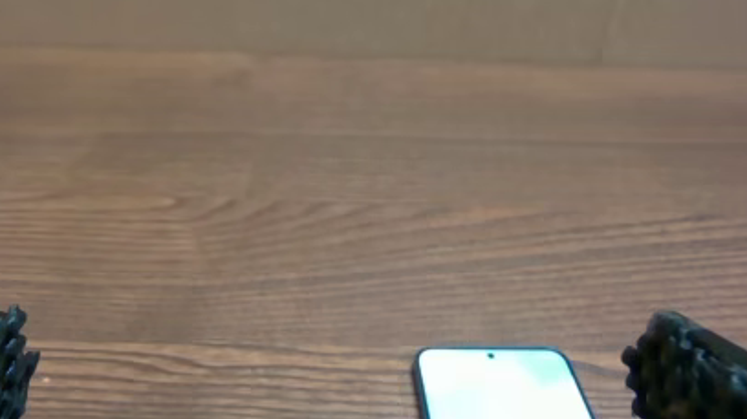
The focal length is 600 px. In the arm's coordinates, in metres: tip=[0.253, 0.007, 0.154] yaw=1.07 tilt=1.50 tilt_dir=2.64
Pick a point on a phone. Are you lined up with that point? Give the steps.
Phone: at (502, 399)
Where the gripper would land if lowered straight down: below the image
Error right in the image: about 0.098 m
Error up in the image: about 0.108 m
Image right, in the arm's axes = (cos(yaw), sin(yaw)) = (cos(1.07), sin(1.07)) = (0.480, 0.877)
Image up, in the arm's axes = (-sin(yaw), cos(yaw)) = (-0.877, 0.480)
Move = error right * image right + error up * image up = 0.098 * (0.480, 0.877) + 0.108 * (-0.877, 0.480) = (-0.048, 0.138) m
New position = tip + move = (0.253, 0.007) + (-0.048, 0.138) = (0.205, 0.145) m
Distance to move = sqrt((-0.048)^2 + 0.138^2) = 0.146 m
Lined up (within 0.02 m)? 0.146 >= 0.02, so no
